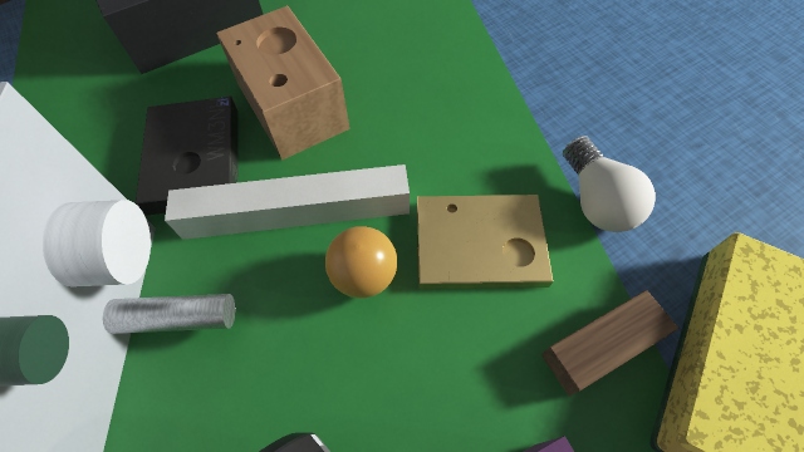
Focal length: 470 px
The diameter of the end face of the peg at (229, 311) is 1.6 cm.
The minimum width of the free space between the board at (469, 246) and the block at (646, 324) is 2.6 cm.
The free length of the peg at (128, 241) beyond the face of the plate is 2.3 cm.
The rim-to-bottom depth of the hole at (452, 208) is 0.4 cm.
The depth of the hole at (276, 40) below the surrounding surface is 0.4 cm.
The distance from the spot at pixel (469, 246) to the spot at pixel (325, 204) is 7.8 cm.
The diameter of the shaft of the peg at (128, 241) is 3.5 cm.
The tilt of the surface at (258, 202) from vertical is 89°.
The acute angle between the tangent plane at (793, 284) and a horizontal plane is 0°.
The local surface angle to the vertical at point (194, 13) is 0°.
